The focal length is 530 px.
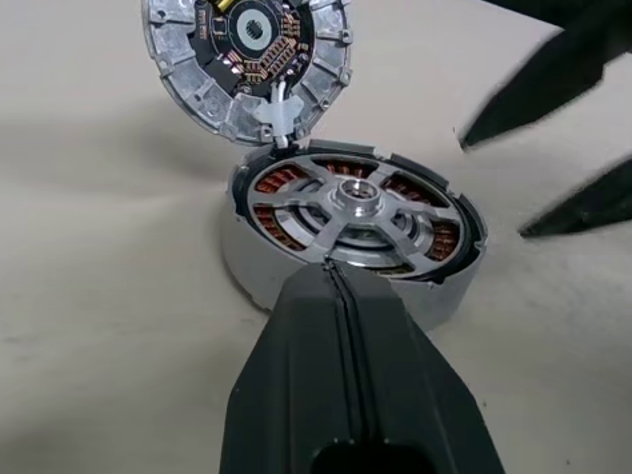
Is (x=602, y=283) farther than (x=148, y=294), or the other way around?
(x=602, y=283)

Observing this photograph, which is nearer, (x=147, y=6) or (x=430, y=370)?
(x=430, y=370)

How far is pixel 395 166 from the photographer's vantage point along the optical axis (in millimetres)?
222

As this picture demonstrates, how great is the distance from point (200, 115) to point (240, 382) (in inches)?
5.82

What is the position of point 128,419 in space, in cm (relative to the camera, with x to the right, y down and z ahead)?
(-4.8, 4.7, 13.2)

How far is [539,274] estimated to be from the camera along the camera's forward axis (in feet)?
0.740

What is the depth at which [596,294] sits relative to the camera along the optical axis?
0.220m

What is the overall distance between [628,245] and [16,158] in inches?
11.30

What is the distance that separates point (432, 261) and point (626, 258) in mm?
124

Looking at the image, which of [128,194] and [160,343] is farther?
[128,194]

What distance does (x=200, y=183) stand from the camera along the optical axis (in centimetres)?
23.8

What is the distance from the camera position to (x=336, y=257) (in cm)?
17.1

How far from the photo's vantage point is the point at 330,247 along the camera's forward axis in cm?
17.3

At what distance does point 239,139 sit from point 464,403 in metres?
0.162

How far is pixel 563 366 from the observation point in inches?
7.21

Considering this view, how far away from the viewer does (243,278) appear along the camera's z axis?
0.178 meters

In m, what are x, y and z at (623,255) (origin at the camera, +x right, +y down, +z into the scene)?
(0.142, 0.009, 0.249)
